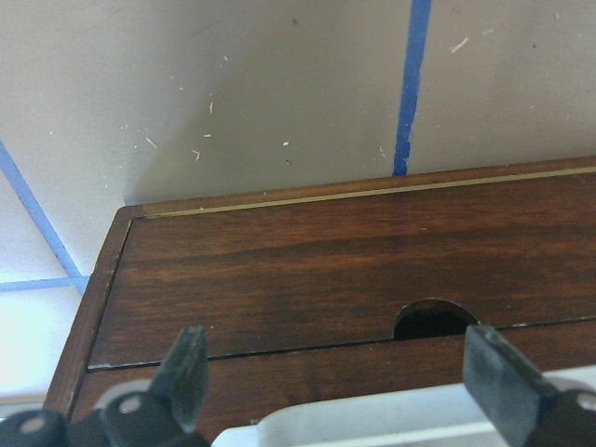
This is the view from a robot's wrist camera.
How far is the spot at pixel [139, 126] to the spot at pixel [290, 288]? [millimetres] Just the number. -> 124
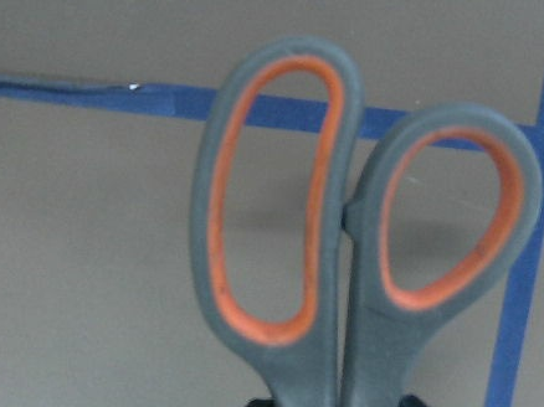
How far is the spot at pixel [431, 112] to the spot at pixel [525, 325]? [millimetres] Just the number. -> 95
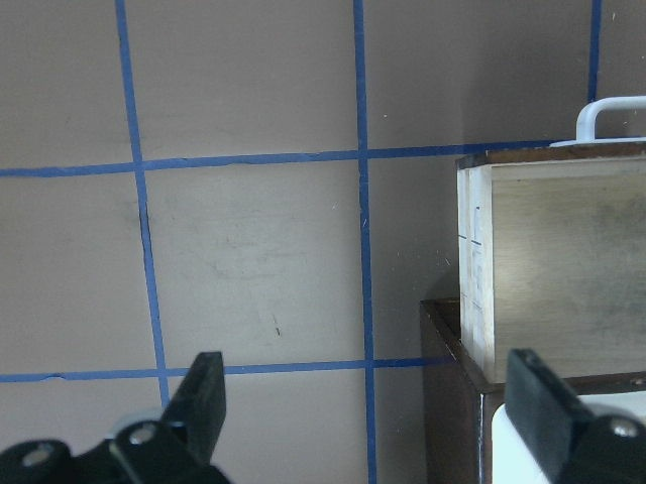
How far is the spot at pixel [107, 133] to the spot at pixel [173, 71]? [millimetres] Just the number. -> 95
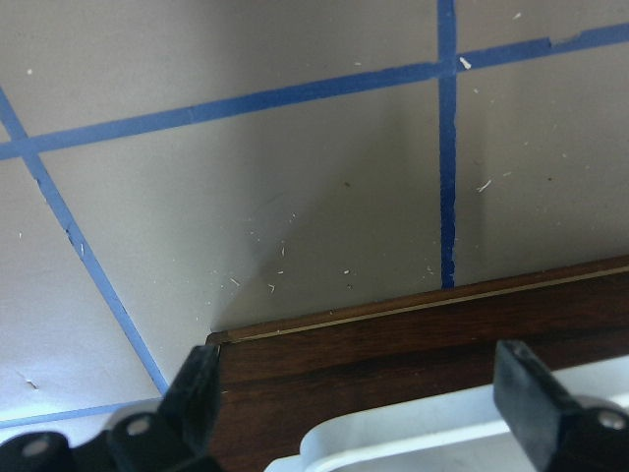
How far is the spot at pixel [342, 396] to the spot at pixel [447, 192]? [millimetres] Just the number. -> 141
